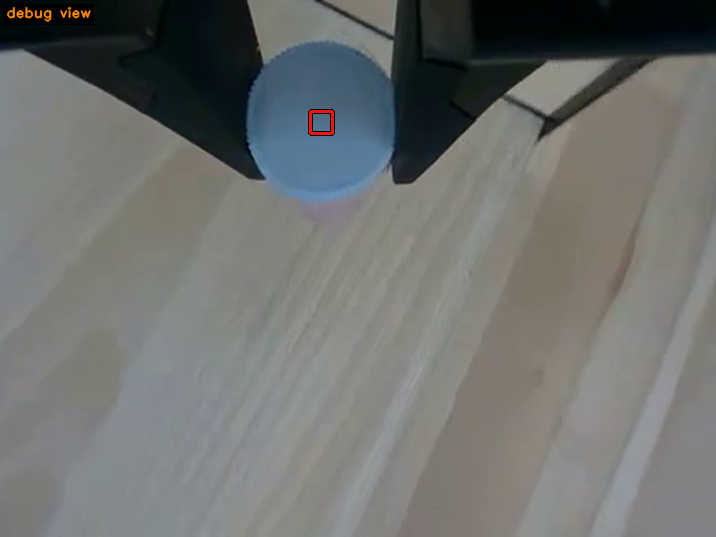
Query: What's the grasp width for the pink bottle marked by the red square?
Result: 2.7 cm
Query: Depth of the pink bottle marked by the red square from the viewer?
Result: 9.0 cm
